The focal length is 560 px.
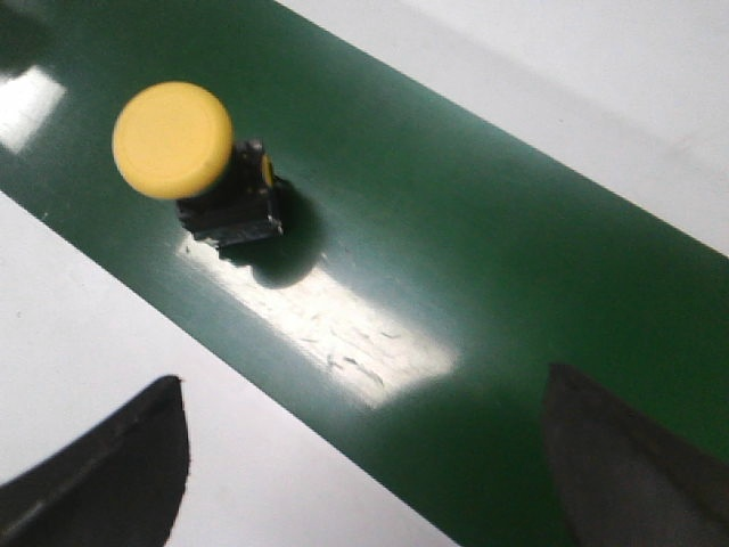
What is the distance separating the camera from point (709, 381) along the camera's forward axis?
20.9 cm

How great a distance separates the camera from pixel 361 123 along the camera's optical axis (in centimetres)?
24.8

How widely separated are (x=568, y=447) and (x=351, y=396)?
12.9cm

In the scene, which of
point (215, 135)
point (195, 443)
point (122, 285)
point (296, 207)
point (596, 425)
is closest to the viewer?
point (596, 425)

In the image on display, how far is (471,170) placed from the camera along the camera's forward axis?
0.779 ft

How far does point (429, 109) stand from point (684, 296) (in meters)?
0.126

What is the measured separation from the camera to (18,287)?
1.066ft

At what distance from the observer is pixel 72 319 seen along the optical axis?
0.317 meters

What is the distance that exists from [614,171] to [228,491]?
0.854ft

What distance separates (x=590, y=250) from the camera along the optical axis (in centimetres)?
22.4

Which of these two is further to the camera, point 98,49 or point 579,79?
point 579,79

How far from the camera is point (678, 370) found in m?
0.211

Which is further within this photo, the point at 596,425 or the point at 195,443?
the point at 195,443

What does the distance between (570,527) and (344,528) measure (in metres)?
0.199

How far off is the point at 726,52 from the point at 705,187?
0.270 feet

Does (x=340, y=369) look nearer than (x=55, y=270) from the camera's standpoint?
Yes

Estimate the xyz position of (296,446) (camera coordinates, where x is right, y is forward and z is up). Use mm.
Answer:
(-33, 290, -96)

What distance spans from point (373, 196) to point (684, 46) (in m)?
0.209

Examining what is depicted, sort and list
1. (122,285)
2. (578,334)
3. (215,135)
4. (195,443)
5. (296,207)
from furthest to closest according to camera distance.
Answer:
(122,285)
(195,443)
(296,207)
(578,334)
(215,135)

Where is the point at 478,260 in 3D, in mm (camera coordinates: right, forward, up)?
(48, 229, 0)

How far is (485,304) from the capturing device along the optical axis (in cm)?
22.5

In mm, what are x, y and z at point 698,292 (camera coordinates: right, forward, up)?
(129, 216, -12)

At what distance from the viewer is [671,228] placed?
0.222m
